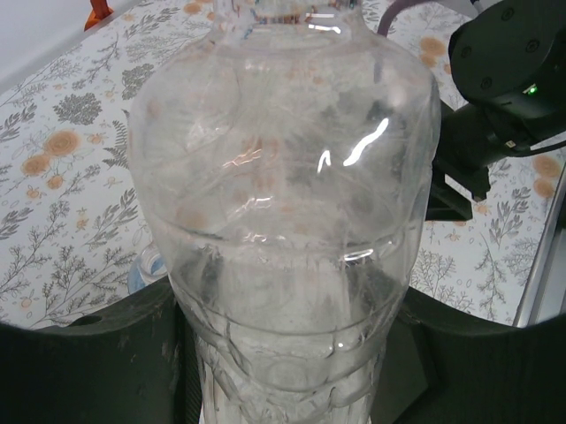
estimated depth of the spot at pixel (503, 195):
46 cm
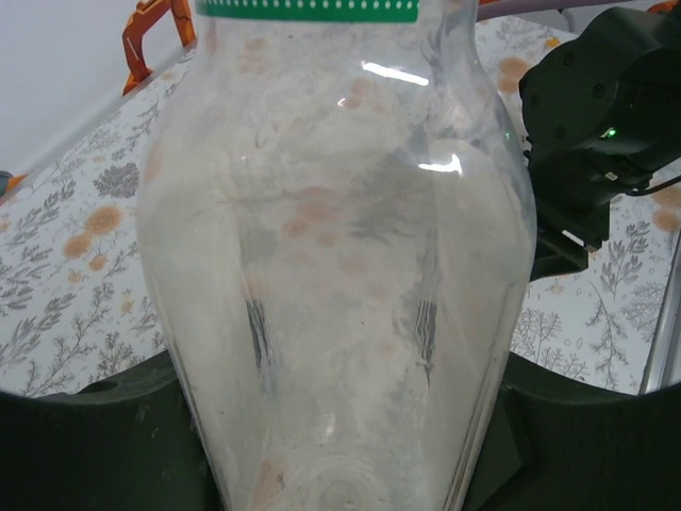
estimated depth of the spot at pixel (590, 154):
28 cm
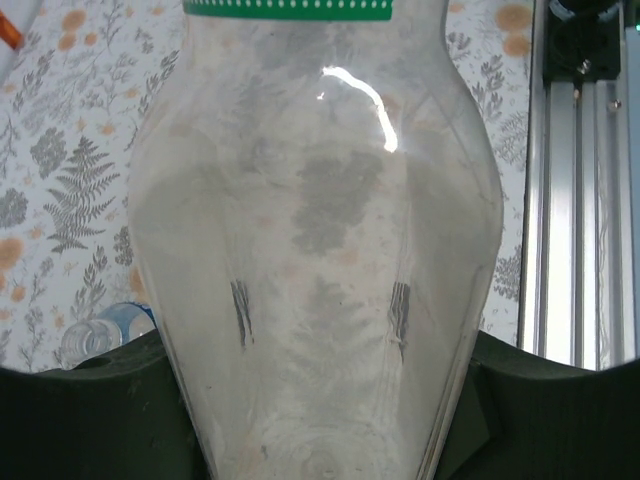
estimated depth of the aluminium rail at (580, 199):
37 cm
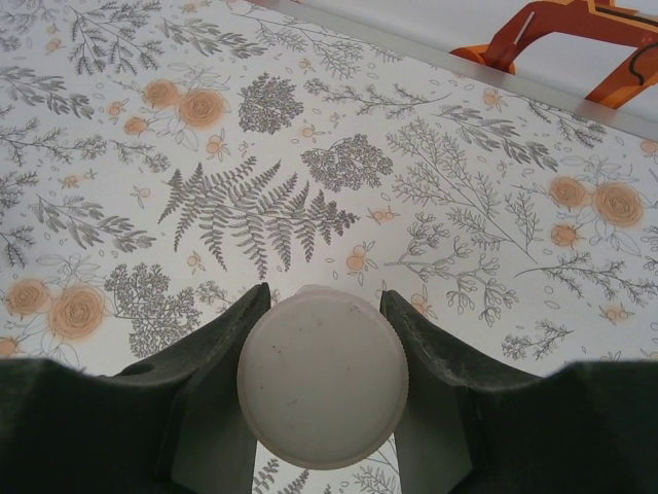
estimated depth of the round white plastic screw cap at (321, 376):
9 cm
